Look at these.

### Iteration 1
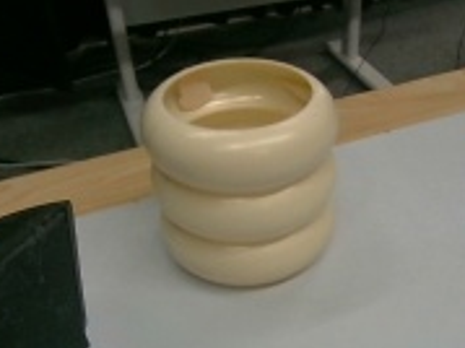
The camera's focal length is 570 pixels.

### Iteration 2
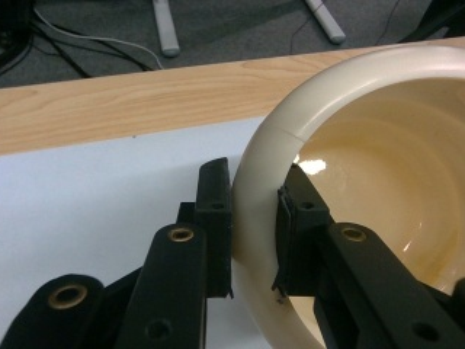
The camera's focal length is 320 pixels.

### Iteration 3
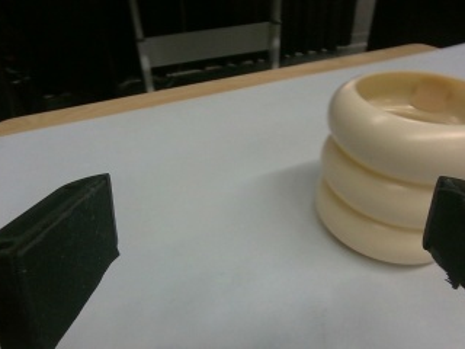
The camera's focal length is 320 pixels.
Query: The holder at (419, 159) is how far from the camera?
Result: 0.153 m
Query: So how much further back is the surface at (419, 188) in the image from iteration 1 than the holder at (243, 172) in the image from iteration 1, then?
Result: 0.108 m
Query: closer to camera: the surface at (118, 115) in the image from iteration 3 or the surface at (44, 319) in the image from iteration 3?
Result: the surface at (44, 319) in the image from iteration 3
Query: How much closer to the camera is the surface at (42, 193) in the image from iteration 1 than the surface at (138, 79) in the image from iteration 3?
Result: 1.598 m
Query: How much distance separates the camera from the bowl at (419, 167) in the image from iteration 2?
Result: 0.162 m
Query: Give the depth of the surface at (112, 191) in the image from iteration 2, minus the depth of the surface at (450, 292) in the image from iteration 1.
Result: -0.091 m
